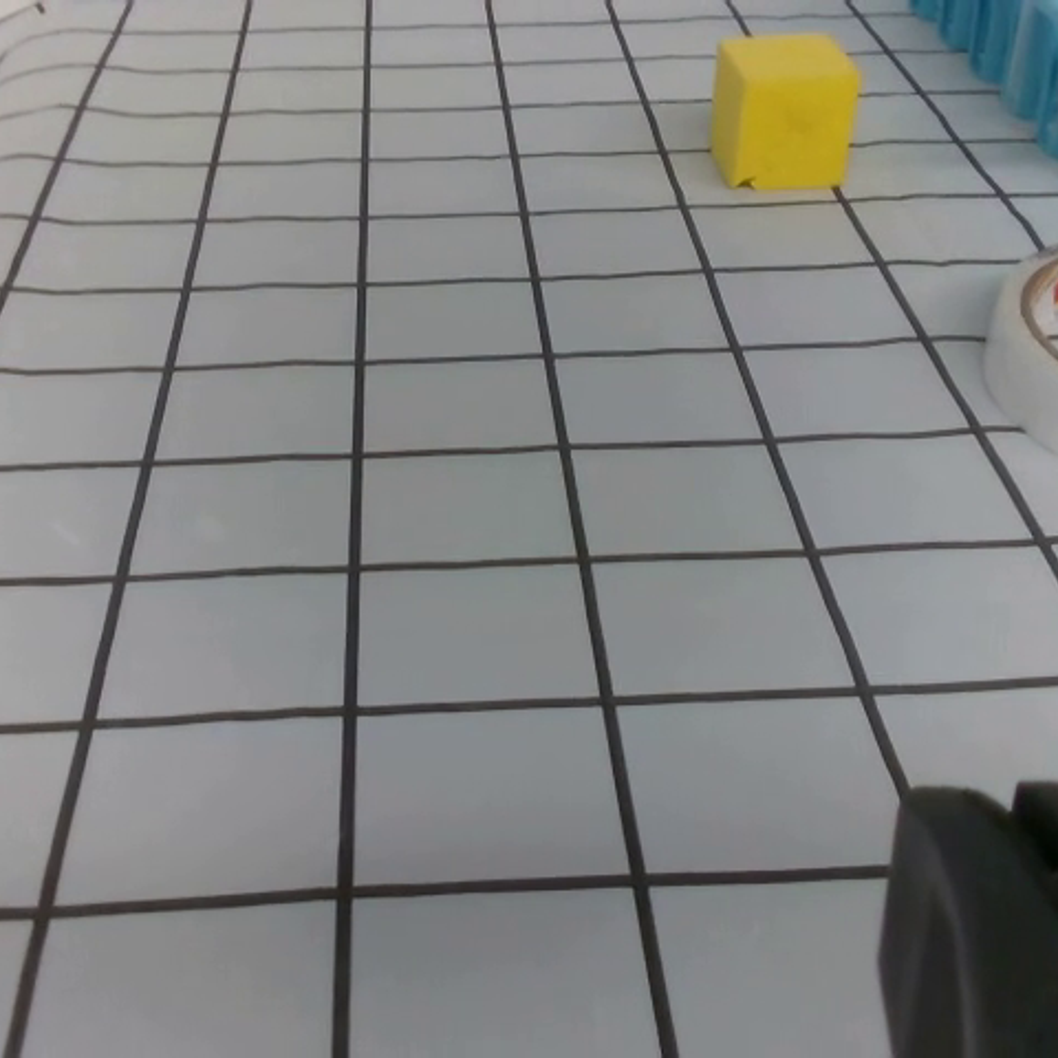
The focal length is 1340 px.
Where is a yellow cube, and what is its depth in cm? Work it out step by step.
Position in the image: (783, 89)
Opposite edges: (713, 111), (854, 111)
Span in the image = 854 − 713 = 141 px
Actual span ≈ 4.5 cm
Depth = focal length × actual span ÷ span in the image = 1340 × 4.5 ÷ 141 = 42.8 cm
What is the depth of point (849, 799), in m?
0.242
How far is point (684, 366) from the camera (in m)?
0.356
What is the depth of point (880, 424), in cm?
33.5
